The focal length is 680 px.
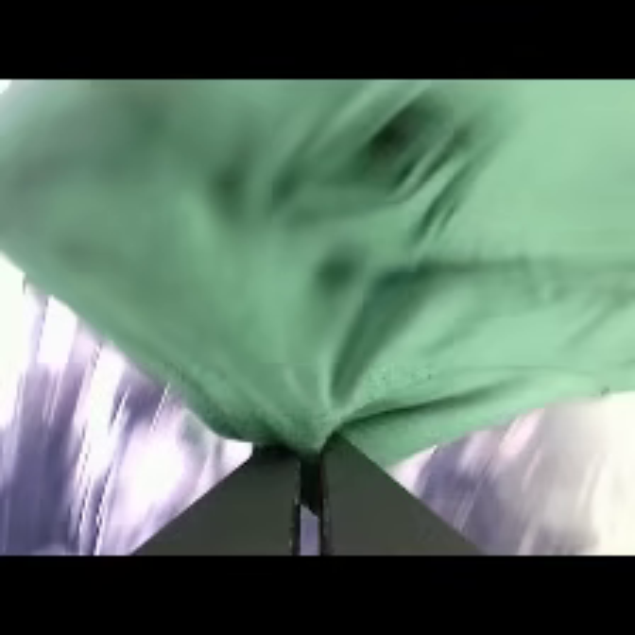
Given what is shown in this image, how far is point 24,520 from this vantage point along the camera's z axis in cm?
30.7

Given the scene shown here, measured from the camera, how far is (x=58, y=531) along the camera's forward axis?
311 mm

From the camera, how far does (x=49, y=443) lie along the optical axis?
30.6 centimetres
